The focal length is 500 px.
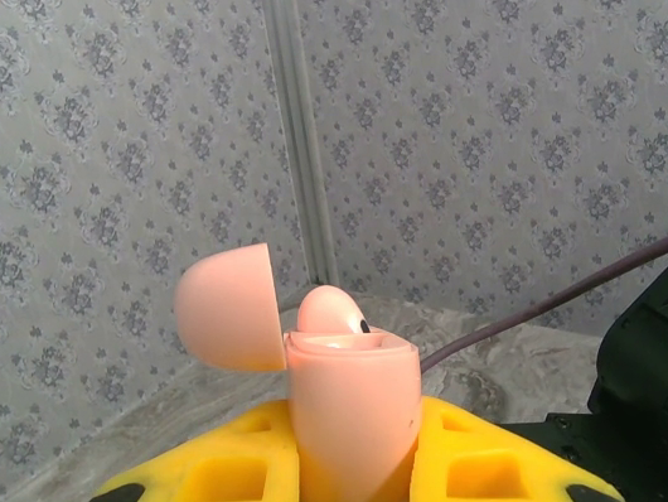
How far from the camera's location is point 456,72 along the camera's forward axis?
2.308 ft

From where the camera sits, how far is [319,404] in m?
0.074

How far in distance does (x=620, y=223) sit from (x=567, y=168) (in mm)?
101

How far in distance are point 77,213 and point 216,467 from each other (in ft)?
1.912

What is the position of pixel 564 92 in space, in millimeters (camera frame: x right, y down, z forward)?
(299, -205, 635)

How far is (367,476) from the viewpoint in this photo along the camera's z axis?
0.073 meters

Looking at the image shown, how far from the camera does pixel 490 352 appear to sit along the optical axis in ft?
2.130

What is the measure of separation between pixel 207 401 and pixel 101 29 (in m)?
0.468

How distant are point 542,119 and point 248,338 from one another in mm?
678

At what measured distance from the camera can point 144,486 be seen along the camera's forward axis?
65 millimetres

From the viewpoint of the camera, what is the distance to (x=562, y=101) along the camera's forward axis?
25.18 inches

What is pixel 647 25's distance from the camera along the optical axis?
1.831 ft

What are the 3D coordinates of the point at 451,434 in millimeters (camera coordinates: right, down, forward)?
(18, 29, 77)

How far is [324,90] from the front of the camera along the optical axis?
32.93 inches

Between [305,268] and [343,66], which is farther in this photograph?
[305,268]

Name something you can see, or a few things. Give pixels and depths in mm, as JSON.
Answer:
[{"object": "case", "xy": [352, 418], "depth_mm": 72}]

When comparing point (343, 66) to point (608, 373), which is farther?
point (343, 66)

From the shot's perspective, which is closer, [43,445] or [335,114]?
[43,445]
